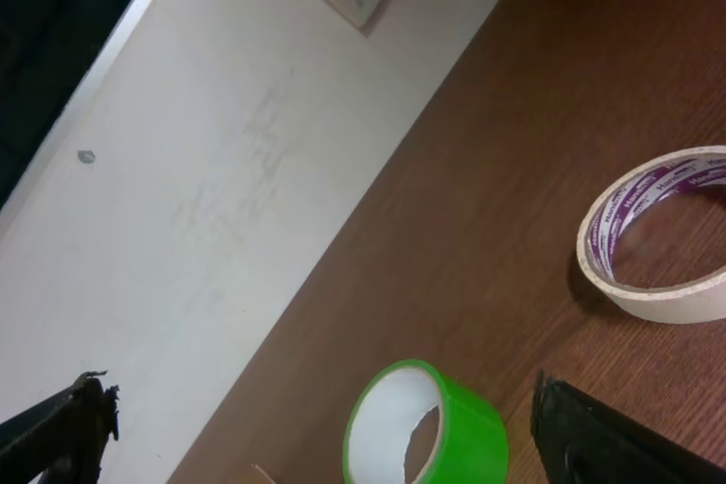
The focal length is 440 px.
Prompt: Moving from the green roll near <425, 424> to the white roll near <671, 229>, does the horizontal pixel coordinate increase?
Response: yes

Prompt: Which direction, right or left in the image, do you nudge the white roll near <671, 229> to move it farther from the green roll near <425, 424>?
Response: right

